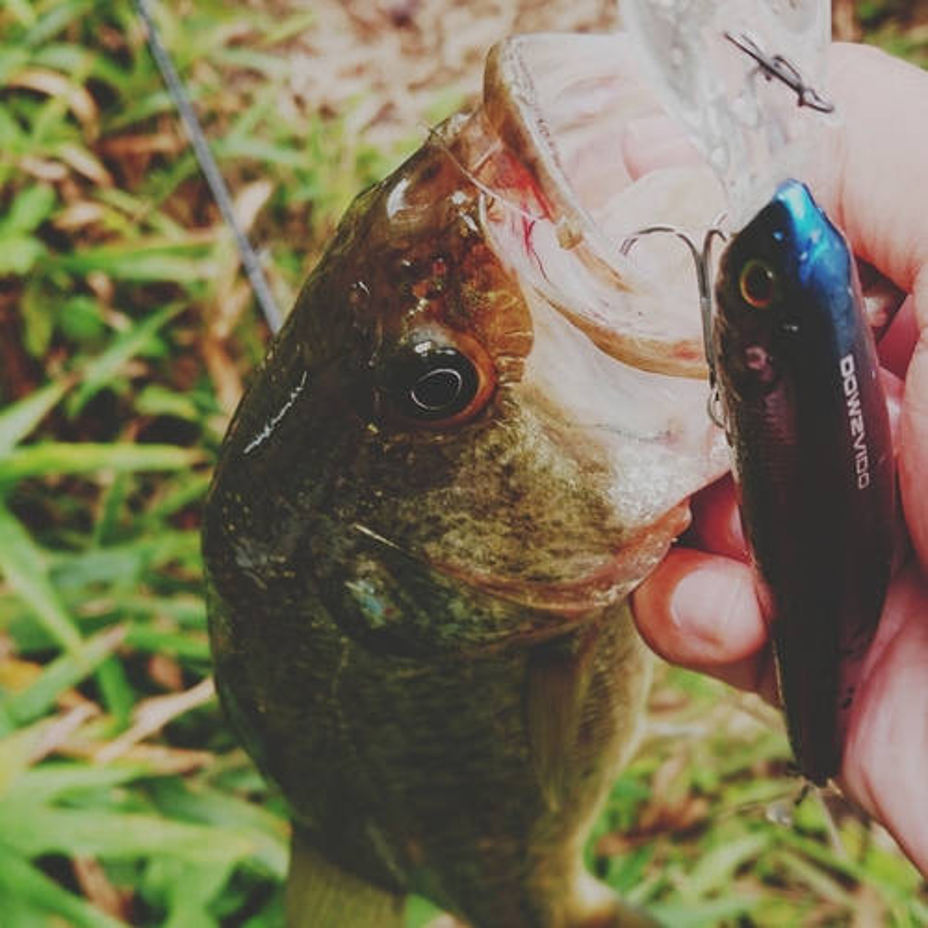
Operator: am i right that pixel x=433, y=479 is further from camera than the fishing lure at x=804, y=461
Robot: Yes
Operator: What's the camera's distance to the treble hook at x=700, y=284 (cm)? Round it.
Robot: Its depth is about 24 centimetres.
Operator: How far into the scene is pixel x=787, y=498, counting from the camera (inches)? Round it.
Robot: Around 9 inches.
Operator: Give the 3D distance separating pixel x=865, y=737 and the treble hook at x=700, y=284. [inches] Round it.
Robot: Looks like 4 inches.
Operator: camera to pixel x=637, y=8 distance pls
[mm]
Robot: I'd estimate 226 millimetres.
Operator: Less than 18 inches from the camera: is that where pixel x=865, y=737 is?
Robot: Yes
